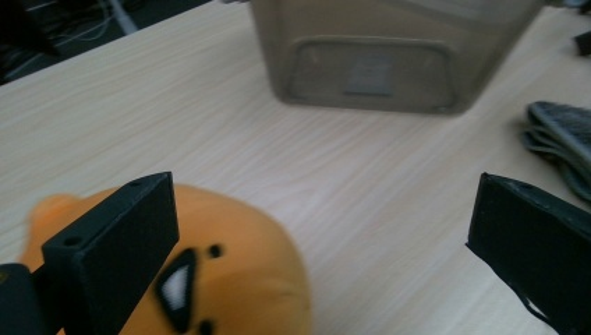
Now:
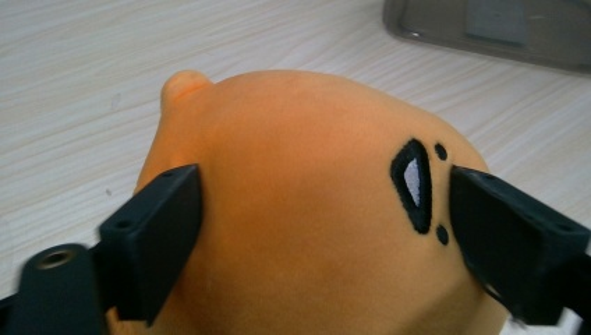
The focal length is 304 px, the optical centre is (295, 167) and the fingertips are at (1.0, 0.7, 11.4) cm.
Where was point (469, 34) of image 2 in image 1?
[345, 91]
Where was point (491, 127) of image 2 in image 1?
[362, 176]
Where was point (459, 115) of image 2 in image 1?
[335, 168]
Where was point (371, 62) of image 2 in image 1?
[263, 130]
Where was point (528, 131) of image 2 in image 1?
[392, 174]
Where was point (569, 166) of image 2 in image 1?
[425, 200]
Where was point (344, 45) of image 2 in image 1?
[241, 118]
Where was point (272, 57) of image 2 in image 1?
[178, 140]
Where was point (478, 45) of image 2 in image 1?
[352, 101]
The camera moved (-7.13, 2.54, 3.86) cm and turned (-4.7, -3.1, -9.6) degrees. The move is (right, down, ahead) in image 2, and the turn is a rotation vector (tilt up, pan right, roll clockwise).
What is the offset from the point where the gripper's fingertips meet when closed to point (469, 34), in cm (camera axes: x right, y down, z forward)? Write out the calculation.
Same point in image 1: (345, 91)
Lens distortion: small
With the camera's turn undone = (345, 91) rotated by (4.7, 3.1, 9.6) degrees = (378, 74)
Shift in x = 378 − 469 = -91 px
Pixels from centre = 378 − 295 = 83 px
Depth = (focal length × move right − pixels from centre × move ahead) ÷ shift = (304 × (-7.13) − 83 × 3.86) ÷ (-91) = (-2167.52 − 320.38) ÷ (-91) = -2487.9 ÷ (-91) = 27.3 cm
Right of the camera ≈ 15.7 cm
Down from the camera ≈ -12.2 cm
Offset = (right, down, depth) − fingertips = (15.7, -12.2, 27.3) − (1.0, 0.7, 11.4) = (14.7, -12.9, 15.9) cm
Would closing now pinch that exact spot? no
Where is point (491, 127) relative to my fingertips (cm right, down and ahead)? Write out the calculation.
Same point in image 1: (362, 176)
Lens distortion: small
With the camera's turn undone = (362, 176) rotated by (4.7, 3.1, 9.6) degrees = (379, 164)
Shift in x = 379 − 491 = -112 px
Pixels from centre = 379 − 295 = 84 px
Depth = (focal length × move right − pixels from centre × move ahead) ÷ shift = (304 × (-7.13) − 84 × 3.86) ÷ (-112) = (-2167.52 − 324.24) ÷ (-112) = -2491.76 ÷ (-112) = 22.2 cm
Right of the camera ≈ 14.5 cm
Down from the camera ≈ -3.0 cm
Offset = (right, down, depth) − fingertips = (14.5, -3.0, 22.2) − (1.0, 0.7, 11.4) = (13.5, -3.7, 10.8) cm
Would closing now pinch that exact spot? no
